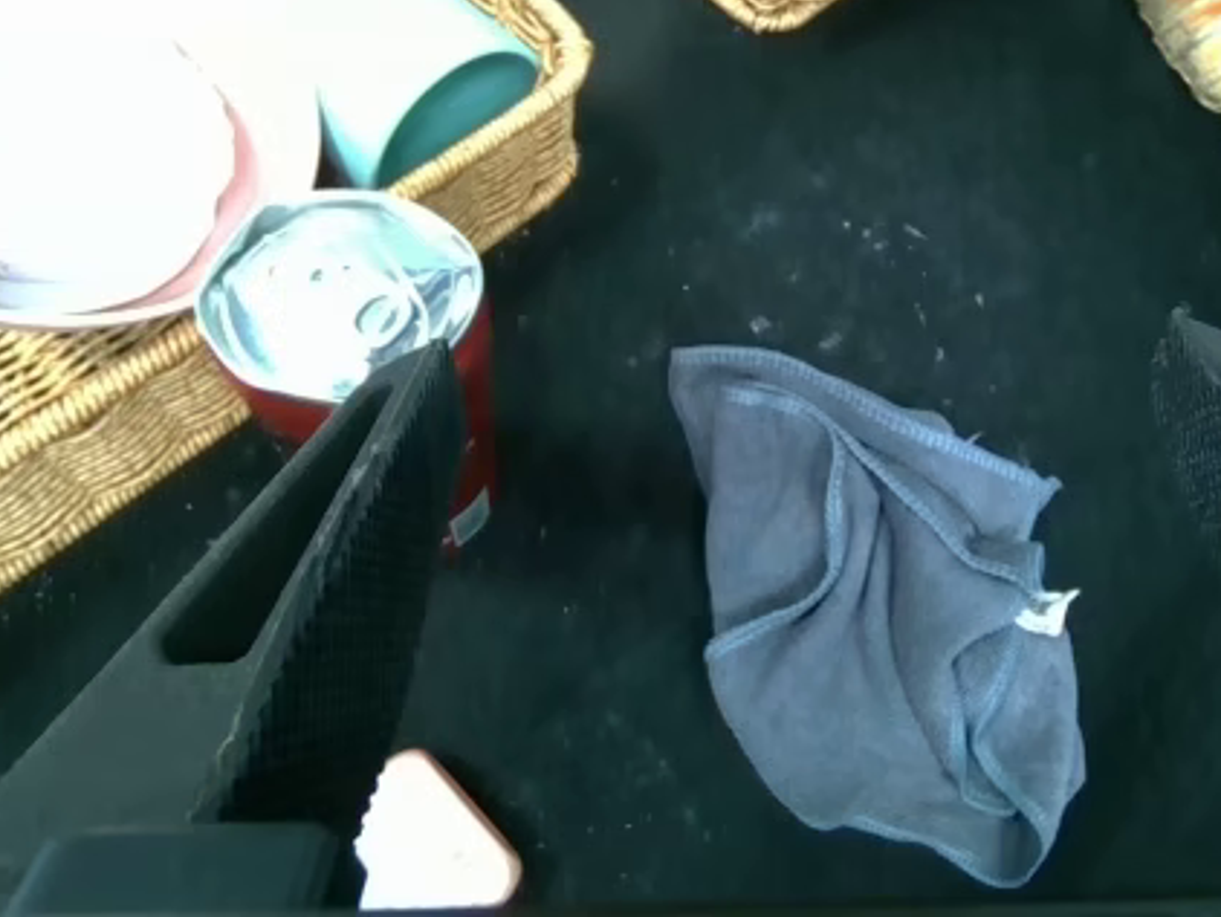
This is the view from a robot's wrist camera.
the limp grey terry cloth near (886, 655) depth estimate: 12.0 in
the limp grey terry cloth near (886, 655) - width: 4.8 in
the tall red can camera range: 7.9 in
